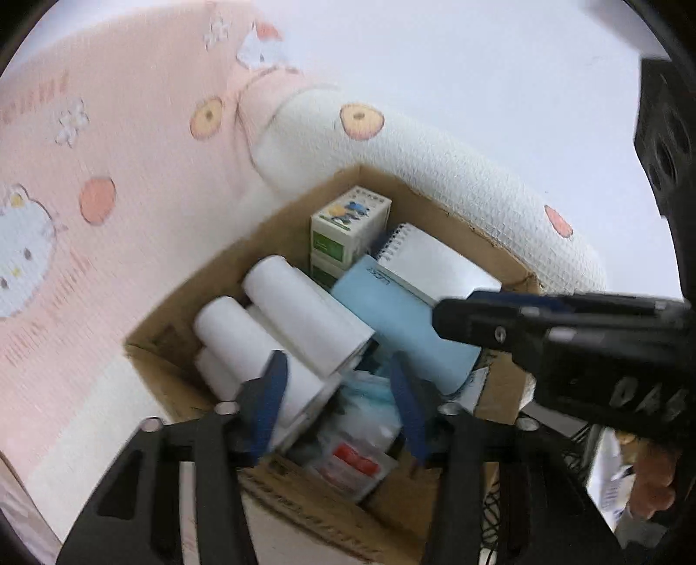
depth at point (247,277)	8.4 inches
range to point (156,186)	12.5 inches
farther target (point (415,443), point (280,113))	Point (280,113)
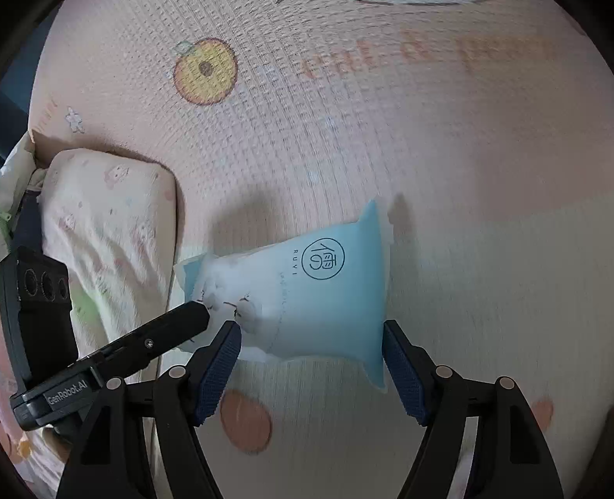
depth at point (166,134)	8.5 inches
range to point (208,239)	9.8 inches
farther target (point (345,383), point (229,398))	Point (229,398)
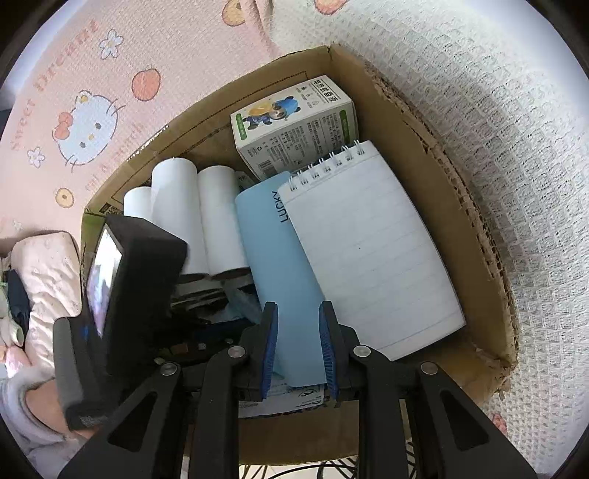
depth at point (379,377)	2.5 inches
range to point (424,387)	2.2 inches
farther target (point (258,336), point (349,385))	Point (258,336)
